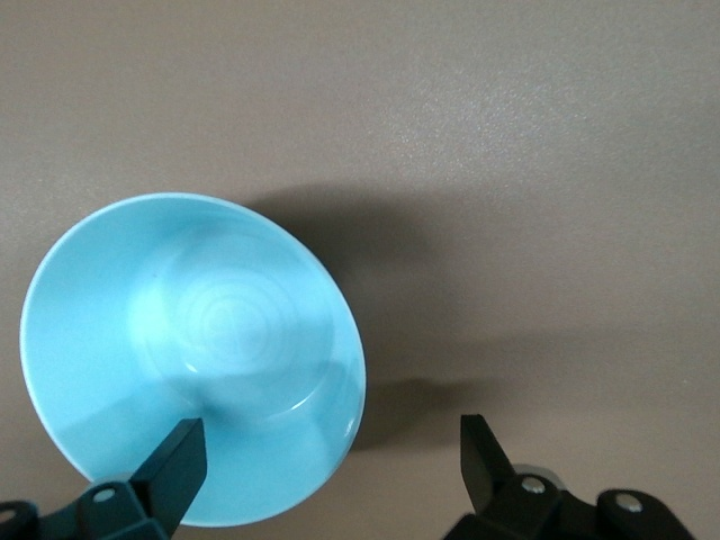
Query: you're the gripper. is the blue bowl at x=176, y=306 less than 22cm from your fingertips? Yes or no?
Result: Yes.
